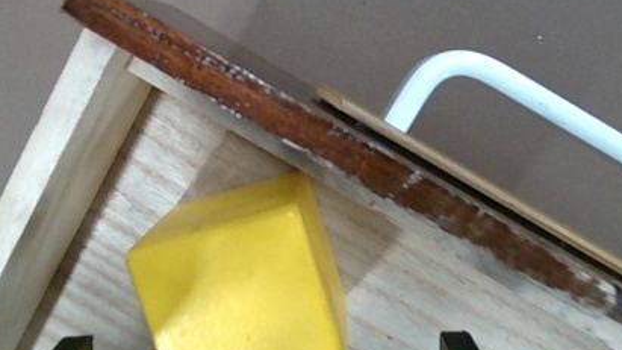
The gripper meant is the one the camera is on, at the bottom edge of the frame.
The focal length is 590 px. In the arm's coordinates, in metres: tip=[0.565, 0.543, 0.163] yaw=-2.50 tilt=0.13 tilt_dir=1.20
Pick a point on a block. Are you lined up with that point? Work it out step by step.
Block: at (244, 293)
Going straight down, the gripper lands at: (267, 344)
Gap right in the picture: about -0.004 m
Gap up in the picture: about 0.021 m
Picture right, in the arm's axes = (cos(yaw), sin(yaw)) = (cos(-2.50), sin(-2.50)) = (-0.801, -0.598)
Picture up, in the arm's axes = (-sin(yaw), cos(yaw)) = (0.598, -0.801)
Move = gap right * picture right + gap up * picture up = -0.004 * (-0.801, -0.598) + 0.021 * (0.598, -0.801) = (0.016, -0.014) m
New position = tip + move = (0.565, 0.543) + (0.016, -0.014) = (0.581, 0.529) m
Distance to move = sqrt(0.016^2 + (-0.014)^2) = 0.021 m
Lined up (within 0.02 m)? 0.021 >= 0.02, so no
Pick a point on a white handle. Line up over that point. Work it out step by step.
White handle: at (589, 134)
Going straight down, the gripper lands at: (267, 344)
Gap right in the picture: about 0.088 m
Gap up in the picture: about 0.058 m
Picture right, in the arm's axes = (cos(yaw), sin(yaw)) = (cos(-2.50), sin(-2.50)) = (-0.801, -0.598)
Picture up, in the arm's axes = (-sin(yaw), cos(yaw)) = (0.598, -0.801)
Move = gap right * picture right + gap up * picture up = 0.088 * (-0.801, -0.598) + 0.058 * (0.598, -0.801) = (-0.036, -0.099) m
New position = tip + move = (0.565, 0.543) + (-0.036, -0.099) = (0.529, 0.444) m
Distance to move = sqrt((-0.036)^2 + (-0.099)^2) = 0.105 m
Lined up to begin with (within 0.02 m)? 0.105 >= 0.02, so no
